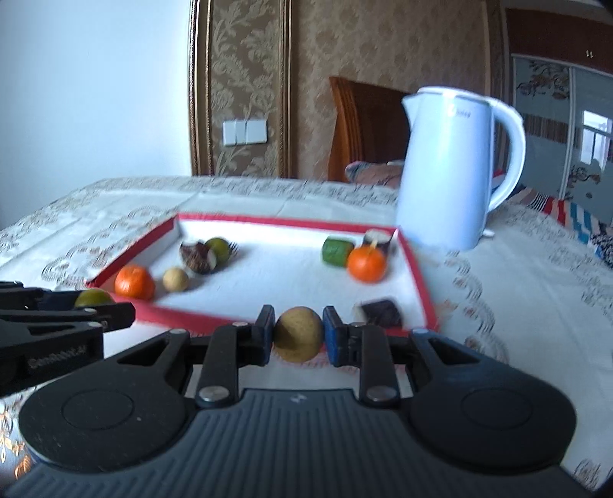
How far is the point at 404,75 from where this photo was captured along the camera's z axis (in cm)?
141.4

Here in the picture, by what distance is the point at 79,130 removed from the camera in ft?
2.723

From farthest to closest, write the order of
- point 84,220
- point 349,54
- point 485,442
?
1. point 349,54
2. point 84,220
3. point 485,442

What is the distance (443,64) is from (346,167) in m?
1.301

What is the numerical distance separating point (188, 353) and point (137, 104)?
110.7 cm

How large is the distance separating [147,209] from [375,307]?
493mm

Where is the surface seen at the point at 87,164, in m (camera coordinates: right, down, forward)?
(-0.843, -0.313, 0.894)

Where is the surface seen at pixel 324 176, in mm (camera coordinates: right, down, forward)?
(138, -324, 1386)

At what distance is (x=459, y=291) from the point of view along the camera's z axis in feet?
0.953

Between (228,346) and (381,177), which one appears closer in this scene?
(228,346)

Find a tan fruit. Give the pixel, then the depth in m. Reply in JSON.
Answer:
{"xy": [298, 334], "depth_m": 0.121}

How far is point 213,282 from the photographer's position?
308 mm

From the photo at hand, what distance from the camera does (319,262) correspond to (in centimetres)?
34.4

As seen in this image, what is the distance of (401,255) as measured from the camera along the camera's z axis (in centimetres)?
33.3

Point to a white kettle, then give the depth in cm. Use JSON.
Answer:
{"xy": [448, 172], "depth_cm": 35.9}

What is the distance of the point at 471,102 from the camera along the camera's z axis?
30.8 cm

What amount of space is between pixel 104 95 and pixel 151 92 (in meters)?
0.205

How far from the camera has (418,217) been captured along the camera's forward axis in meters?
0.402

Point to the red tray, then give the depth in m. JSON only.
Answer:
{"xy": [421, 283], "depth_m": 0.258}

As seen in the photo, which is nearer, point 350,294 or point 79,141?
point 350,294
